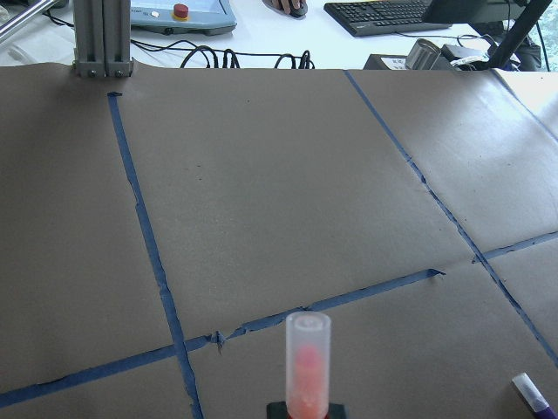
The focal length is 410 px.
The point at 469,38 sits 1230 mm from the camera.
Along the camera's viewing axis, the point at 425,346 is 422 mm out.
In the real scene, the point at 46,198 and the point at 135,63 are separated by 253 mm, point to point.
The distance from the point at 425,346 to the point at 469,38 is 1130 mm.
From the camera, the point at 177,177 is more distant than the point at 46,198 by 64 mm.
Of the point at 460,34 and the point at 135,63, the one with the larger depth is the point at 460,34.
The depth of the point at 82,153 is 450 mm.
